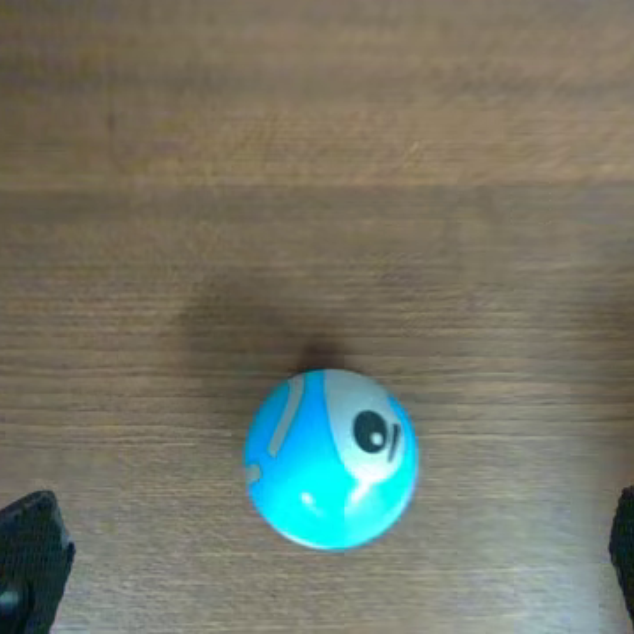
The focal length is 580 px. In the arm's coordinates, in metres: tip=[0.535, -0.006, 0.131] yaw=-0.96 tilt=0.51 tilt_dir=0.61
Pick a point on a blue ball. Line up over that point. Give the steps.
Blue ball: pixel (331, 456)
Going straight down, the gripper lands at: (342, 439)
Error right in the picture ≈ -0.003 m
Error up in the picture ≈ -0.005 m
Picture right, in the arm's axes = (cos(yaw), sin(yaw)) = (cos(-0.96), sin(-0.96)) = (0.574, -0.819)
Picture up, in the arm's axes = (-sin(yaw), cos(yaw)) = (0.819, 0.574)
Move = error right · picture right + error up · picture up = -0.003 · (0.574, -0.819) + (-0.005) · (0.819, 0.574) = (-0.006, 0.000) m
Target = tip + move = (0.535, -0.006) + (-0.006, 0.000) = (0.529, -0.006) m
Distance to move = √((-0.006)² + 0.000²) = 0.006 m
Already lined up (within 0.02 m)? 0.006 < 0.02, so yes
